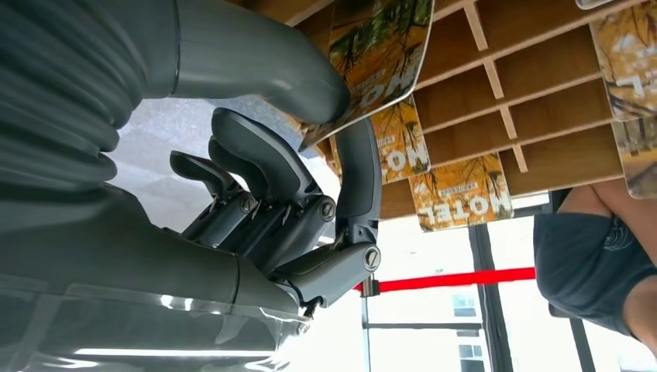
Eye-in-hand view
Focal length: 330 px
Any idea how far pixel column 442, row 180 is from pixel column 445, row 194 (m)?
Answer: around 0.007 m
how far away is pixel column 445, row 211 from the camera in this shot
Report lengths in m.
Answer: around 0.163 m
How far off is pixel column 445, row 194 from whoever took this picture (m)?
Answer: around 0.163 m
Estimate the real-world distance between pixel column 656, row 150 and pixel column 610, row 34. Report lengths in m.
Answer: around 0.046 m
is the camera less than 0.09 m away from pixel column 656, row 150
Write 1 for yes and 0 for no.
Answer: 0
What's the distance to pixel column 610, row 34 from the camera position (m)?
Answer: around 0.109 m
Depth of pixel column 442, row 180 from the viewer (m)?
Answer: around 0.163 m
